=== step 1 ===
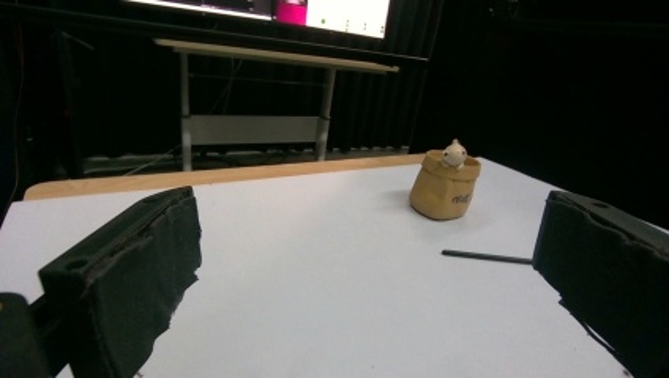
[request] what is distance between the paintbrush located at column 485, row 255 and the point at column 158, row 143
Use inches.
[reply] around 85.5 in
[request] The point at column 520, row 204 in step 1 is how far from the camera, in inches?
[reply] around 21.7 in
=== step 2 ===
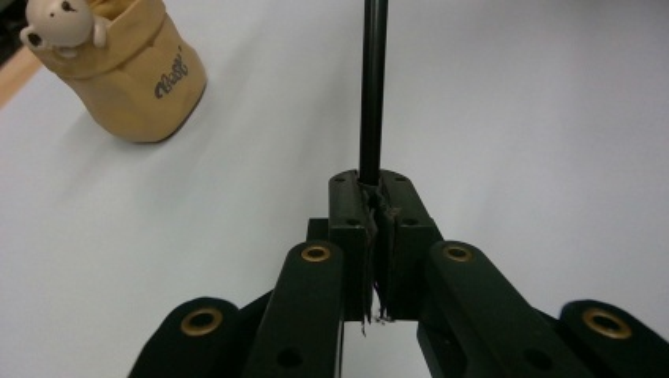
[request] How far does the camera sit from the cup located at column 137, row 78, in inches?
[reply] around 8.1 in
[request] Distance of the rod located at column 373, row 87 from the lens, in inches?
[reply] around 4.0 in
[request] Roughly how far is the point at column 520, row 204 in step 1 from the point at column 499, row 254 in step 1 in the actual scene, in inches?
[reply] around 7.7 in
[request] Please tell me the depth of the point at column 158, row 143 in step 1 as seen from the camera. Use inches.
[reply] around 83.3 in
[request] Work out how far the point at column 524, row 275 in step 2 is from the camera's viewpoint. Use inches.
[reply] around 6.3 in
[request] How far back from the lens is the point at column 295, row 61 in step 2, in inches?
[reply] around 10.2 in
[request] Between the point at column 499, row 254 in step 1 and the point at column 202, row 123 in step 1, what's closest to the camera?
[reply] the point at column 499, row 254 in step 1
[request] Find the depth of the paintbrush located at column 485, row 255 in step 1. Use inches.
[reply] around 15.1 in
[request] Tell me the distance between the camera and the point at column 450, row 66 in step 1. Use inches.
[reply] around 49.9 in
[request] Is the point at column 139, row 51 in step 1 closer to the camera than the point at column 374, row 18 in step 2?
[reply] no
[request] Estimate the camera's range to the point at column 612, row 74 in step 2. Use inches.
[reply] around 8.1 in
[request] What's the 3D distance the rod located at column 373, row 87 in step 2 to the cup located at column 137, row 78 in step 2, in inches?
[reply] around 6.7 in
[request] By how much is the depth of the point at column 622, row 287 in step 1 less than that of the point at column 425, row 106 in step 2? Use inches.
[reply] 5.9 in
